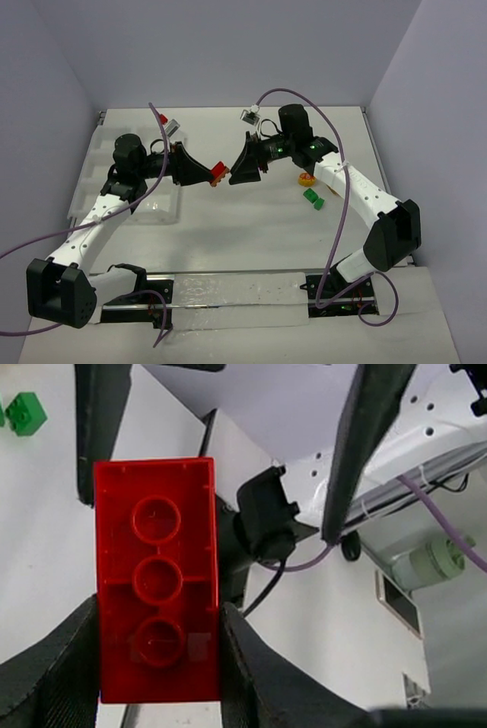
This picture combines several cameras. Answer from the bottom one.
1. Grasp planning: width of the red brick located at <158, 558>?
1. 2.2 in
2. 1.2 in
2. 1.2 in
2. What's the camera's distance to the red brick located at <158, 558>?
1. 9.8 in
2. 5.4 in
2. 5.4 in
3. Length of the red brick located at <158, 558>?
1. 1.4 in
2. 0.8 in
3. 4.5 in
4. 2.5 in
4. 2.5 in
